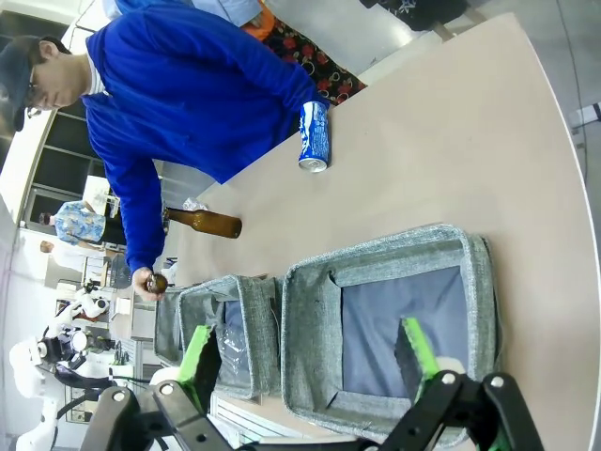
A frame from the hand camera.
Input: The can @ (314, 159) is the destination. Which way should the brown bottle @ (205, 221) be pushed: left or right?
Output: right
Input: Fingers open to 10 cm. Is the can @ (314, 159) too wide for them?
Output: nope
